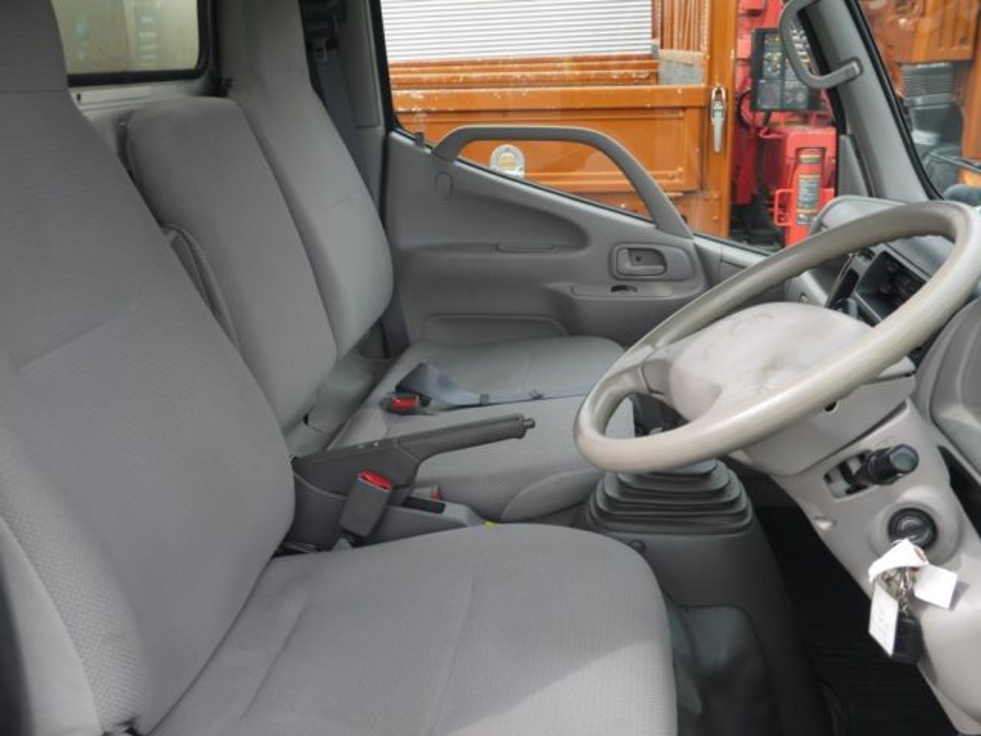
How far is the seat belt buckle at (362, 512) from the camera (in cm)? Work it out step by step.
Opposite edges: (378, 473), (351, 544)
True span ≈ 8.9 cm
Span in pixels = sqrt((378 - 351)^2 + (544 - 473)^2) = 76 px
Focal length ≈ 1080 px
Distance from the camera = focal length * true span / span in pixels = 1080 * 8.9 / 76 = 126.5 cm
